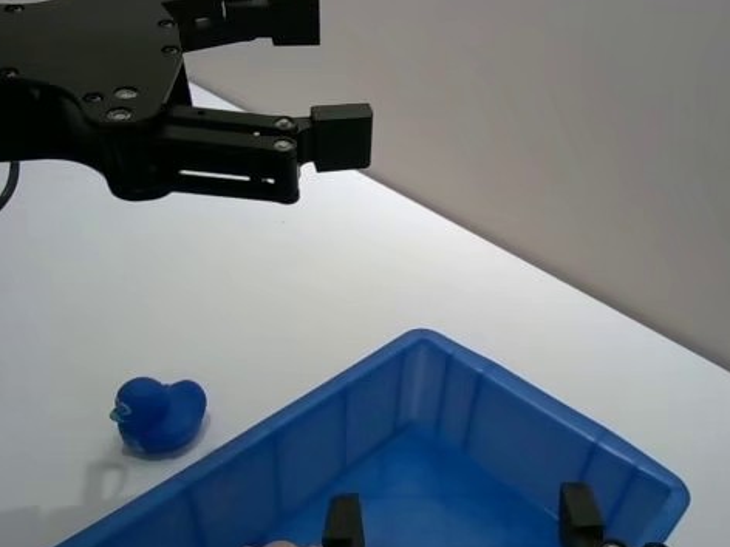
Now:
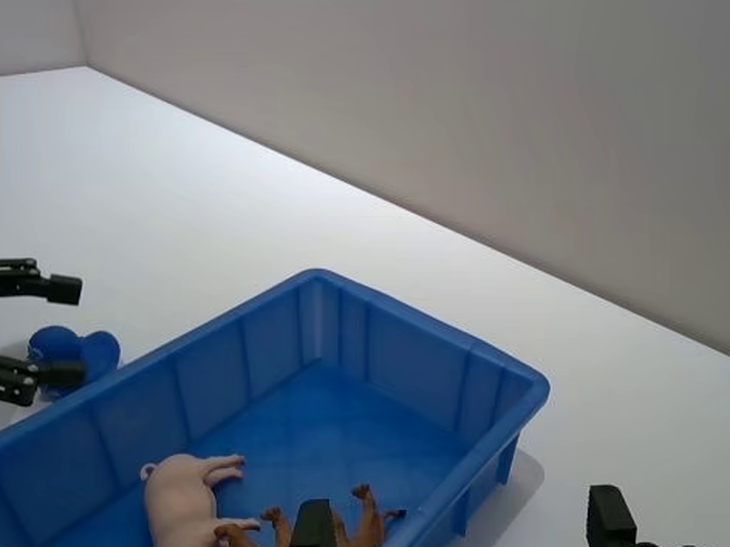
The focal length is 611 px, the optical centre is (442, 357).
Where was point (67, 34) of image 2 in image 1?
hidden
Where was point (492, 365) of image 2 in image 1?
[621, 461]
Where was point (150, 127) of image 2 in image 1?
hidden
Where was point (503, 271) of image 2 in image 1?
[601, 323]
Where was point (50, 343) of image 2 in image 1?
[137, 396]
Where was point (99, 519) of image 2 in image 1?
out of view
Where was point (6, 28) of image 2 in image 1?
hidden
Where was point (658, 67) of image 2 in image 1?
out of view
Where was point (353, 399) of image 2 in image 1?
[451, 472]
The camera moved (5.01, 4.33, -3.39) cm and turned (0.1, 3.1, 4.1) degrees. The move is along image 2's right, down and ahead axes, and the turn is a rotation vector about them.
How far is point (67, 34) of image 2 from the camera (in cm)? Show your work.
In image 1: hidden, so can't triangulate
Depth ≈ 83.3 cm
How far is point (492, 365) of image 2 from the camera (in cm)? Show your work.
In image 1: (621, 461)
Lens distortion: small
With the camera's turn undone = (621, 461) rotated by (-0.1, -3.1, -4.1) degrees = (593, 449)
Shift in x = 593 − 492 = 101 px
Pixels from centre = 593 − 442 = 151 px
Depth = (focal length × move right − pixels from centre × move ahead) / shift = (611 × 5.01 − 151 × (-3.39)) / 101 = (3061.11 − (-511.89)) / 101 = 3573 / 101 = 35.4 cm
